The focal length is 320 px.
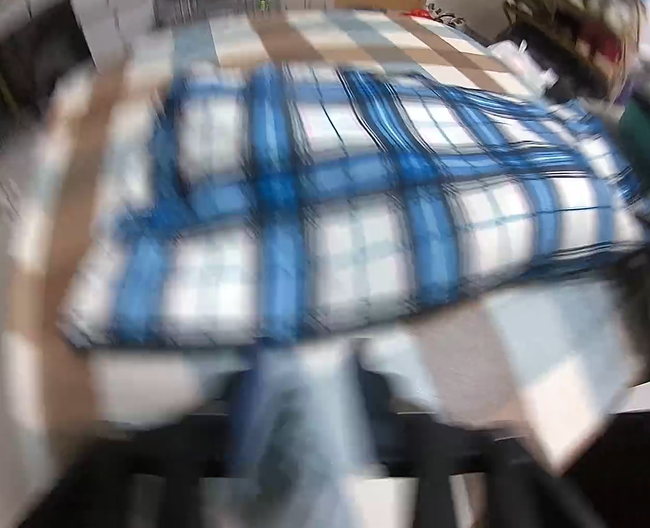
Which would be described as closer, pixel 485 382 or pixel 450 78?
pixel 485 382

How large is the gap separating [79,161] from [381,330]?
1.030ft

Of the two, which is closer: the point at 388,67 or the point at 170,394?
the point at 170,394

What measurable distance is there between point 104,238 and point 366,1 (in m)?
2.175

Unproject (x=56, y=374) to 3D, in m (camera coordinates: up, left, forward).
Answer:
(-0.071, 0.171, 0.140)

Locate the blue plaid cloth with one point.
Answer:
[358,206]

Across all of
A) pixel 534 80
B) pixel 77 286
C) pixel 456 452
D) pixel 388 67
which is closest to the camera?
pixel 456 452

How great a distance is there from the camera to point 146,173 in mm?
225

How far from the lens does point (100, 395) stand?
0.140 metres

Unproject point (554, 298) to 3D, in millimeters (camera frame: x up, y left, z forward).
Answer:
(-25, -176, 195)

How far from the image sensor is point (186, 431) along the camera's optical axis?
63mm

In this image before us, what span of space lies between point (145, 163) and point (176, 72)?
7.28 inches

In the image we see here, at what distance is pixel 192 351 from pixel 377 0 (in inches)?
89.32

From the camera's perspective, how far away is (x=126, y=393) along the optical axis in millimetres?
144

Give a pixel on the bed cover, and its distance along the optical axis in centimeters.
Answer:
[358,36], 39.7 centimeters

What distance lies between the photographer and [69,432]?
12.4cm

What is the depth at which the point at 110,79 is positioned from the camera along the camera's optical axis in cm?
32.5

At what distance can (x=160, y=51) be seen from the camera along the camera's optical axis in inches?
14.35

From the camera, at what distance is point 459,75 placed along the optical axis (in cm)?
35.6
